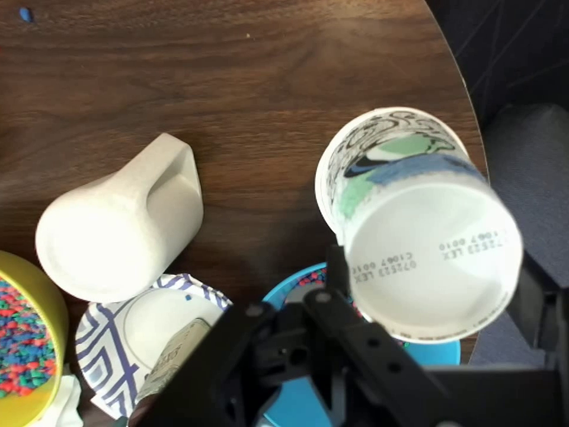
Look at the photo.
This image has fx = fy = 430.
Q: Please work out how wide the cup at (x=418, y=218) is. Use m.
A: ~0.055 m
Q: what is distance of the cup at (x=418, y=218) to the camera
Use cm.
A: ~15.1 cm
